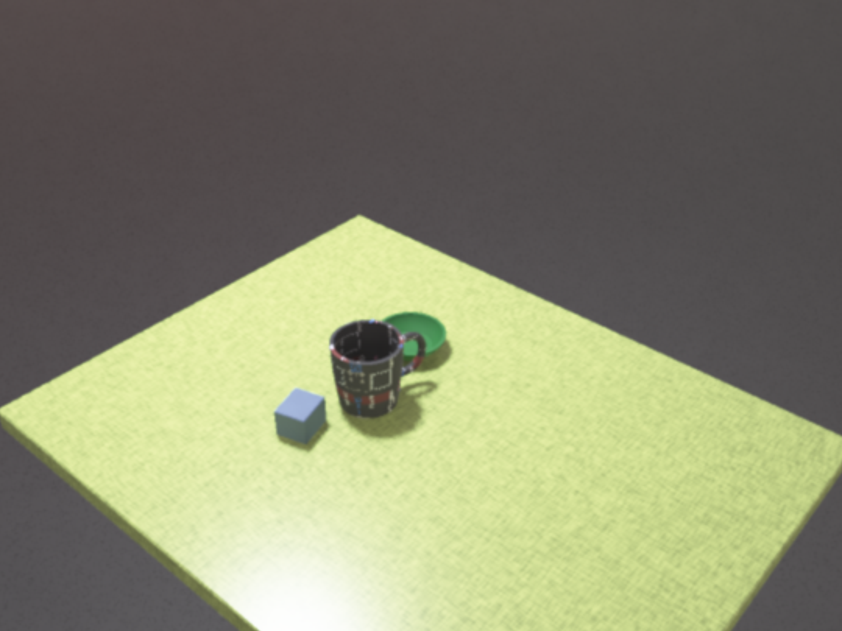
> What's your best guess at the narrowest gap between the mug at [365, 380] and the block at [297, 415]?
0.02 m
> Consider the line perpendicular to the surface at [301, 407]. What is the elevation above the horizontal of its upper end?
89°
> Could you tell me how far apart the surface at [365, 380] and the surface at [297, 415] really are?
0.08 m
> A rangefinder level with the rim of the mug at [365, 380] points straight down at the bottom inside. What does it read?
0.08 m
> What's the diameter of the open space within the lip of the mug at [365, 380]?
0.07 m
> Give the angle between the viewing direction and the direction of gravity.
54°
